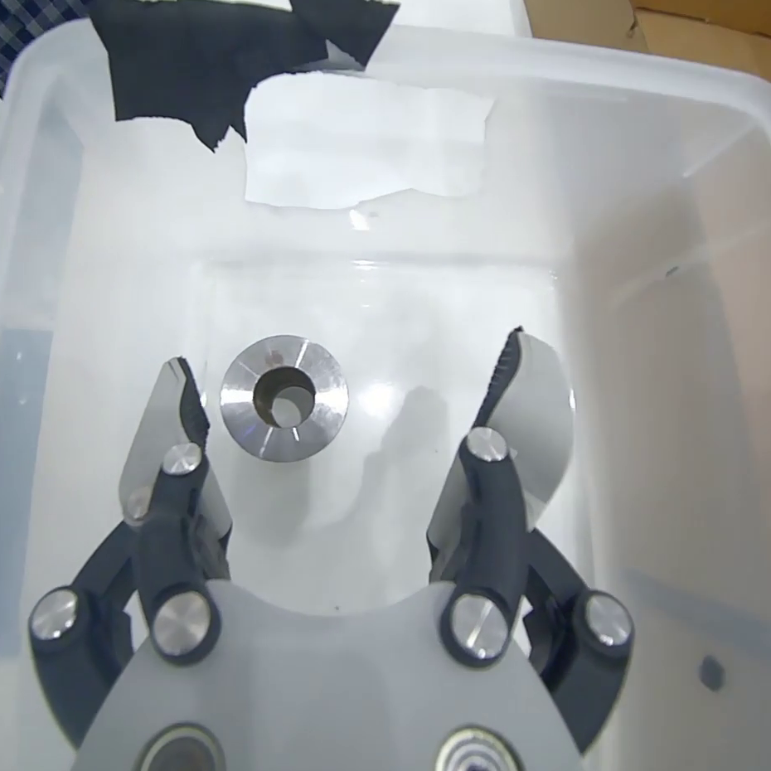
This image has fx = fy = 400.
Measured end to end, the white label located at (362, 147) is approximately 69 millimetres.
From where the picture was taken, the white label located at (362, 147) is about 117 millimetres away.
